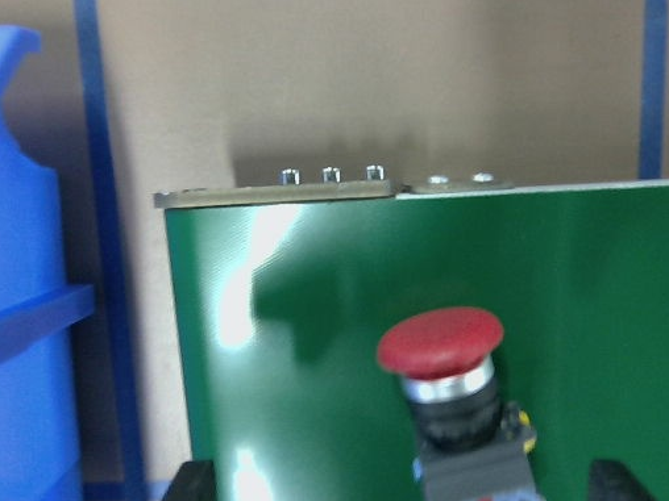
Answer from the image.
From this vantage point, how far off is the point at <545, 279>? ~201 millimetres
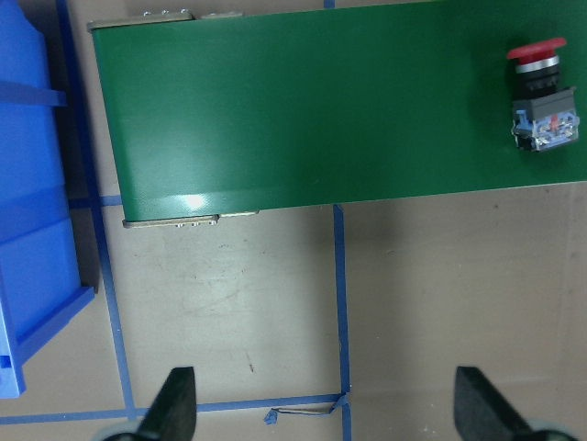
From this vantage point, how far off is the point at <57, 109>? ~398 millimetres
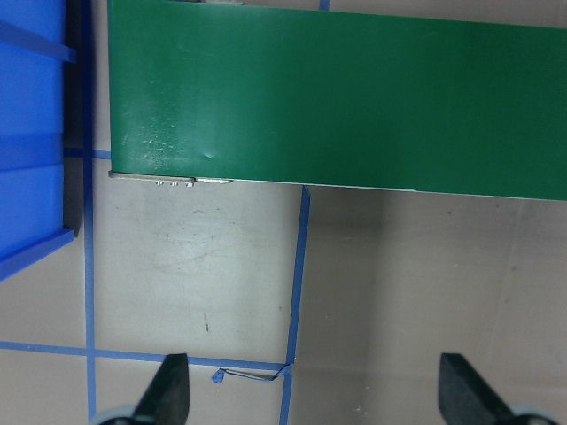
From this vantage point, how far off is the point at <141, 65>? ~358 millimetres
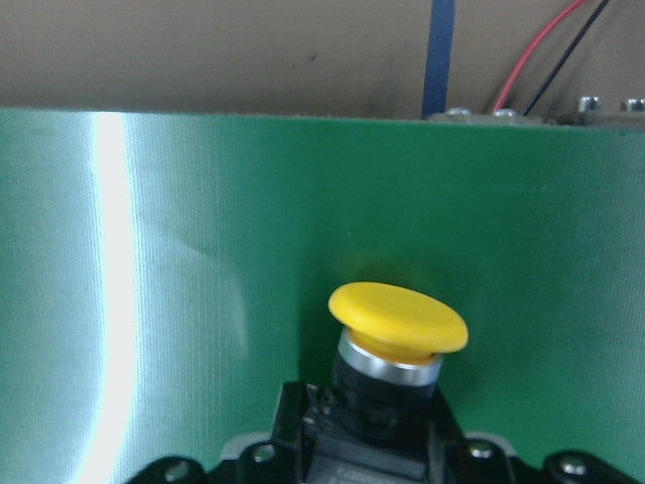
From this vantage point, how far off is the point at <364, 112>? ~211 millimetres
